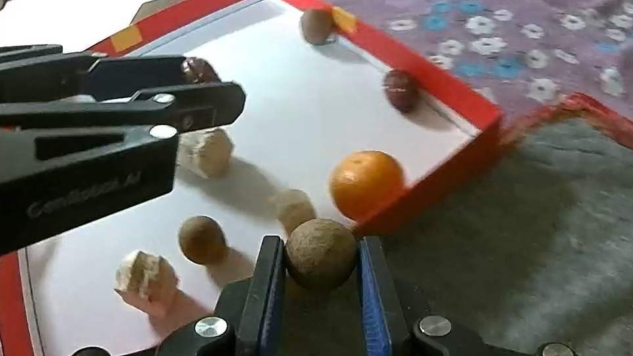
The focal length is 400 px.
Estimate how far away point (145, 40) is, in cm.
31.2
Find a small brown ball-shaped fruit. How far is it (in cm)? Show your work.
Location: (322, 248)
Edge pixels: (321, 218), (321, 291)
Size in the image = 291 - 218 = 73 px
Actual size: about 2.1 cm
Distance from the camera = focal length * actual size / size in the image = 400 * 2.1 / 73 = 11.5 cm
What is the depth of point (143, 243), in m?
0.187
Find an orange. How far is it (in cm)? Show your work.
Location: (366, 180)
Edge pixels: (334, 202), (396, 161)
Size in the image = sqrt((396 - 334)^2 + (202 - 161)^2) = 74 px
Actual size: about 3.2 cm
Distance from the camera = focal length * actual size / size in the image = 400 * 3.2 / 74 = 17.3 cm
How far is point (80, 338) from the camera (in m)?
0.155
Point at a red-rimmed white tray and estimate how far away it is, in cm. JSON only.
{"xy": [318, 106], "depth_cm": 24.0}
